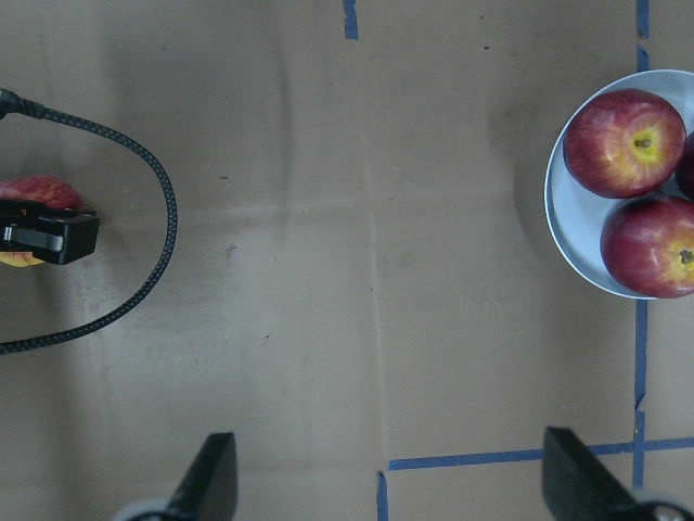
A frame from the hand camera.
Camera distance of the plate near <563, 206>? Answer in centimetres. 41.7cm.
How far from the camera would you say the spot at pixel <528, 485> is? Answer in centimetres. 46.3cm.
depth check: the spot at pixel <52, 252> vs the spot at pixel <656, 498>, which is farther The spot at pixel <656, 498>.
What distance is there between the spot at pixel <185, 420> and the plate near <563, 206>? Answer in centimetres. 37.5cm.
